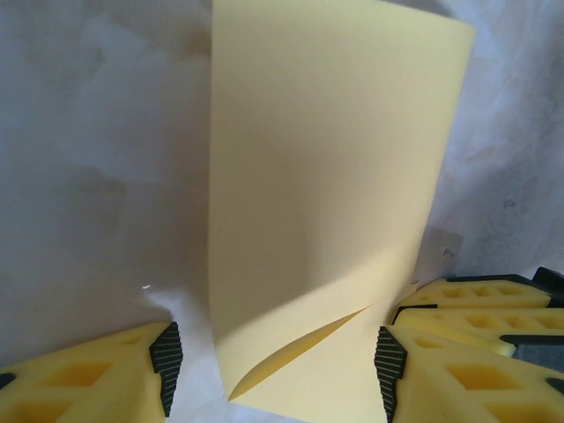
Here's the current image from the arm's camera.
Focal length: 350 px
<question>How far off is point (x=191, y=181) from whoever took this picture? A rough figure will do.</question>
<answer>3 in</answer>
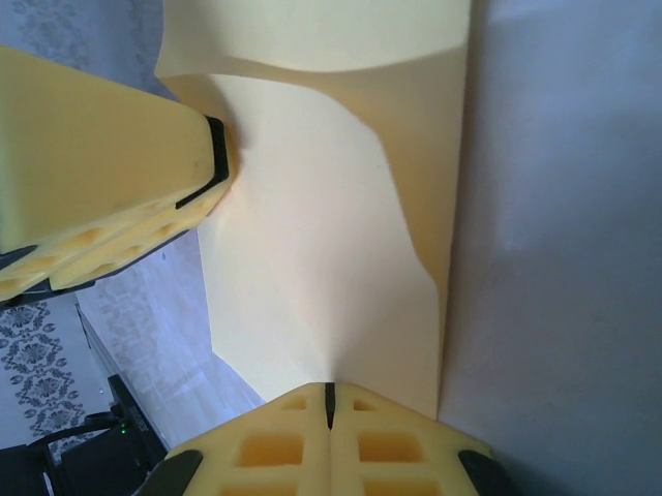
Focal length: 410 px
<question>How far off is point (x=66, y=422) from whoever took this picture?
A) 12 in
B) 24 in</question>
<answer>B)</answer>
